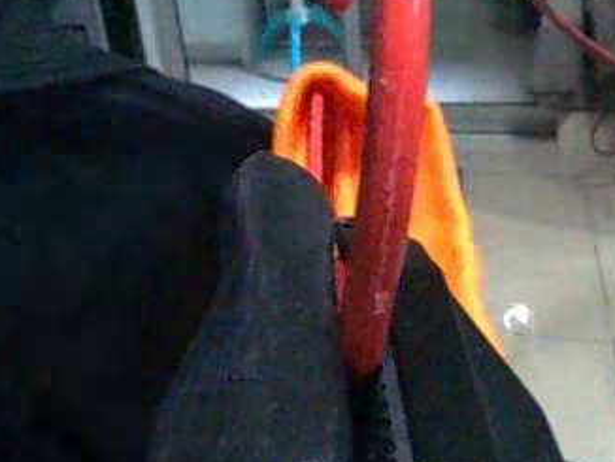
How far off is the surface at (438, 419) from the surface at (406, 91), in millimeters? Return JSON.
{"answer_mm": 27}
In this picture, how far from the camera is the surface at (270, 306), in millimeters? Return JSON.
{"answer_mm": 69}
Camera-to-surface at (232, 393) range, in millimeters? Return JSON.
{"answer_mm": 63}
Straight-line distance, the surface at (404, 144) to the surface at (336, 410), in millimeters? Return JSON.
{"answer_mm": 22}
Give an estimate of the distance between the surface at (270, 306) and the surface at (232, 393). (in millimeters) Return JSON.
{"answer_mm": 9}
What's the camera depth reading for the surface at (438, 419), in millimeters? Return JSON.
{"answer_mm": 65}
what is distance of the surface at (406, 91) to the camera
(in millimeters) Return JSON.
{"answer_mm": 60}
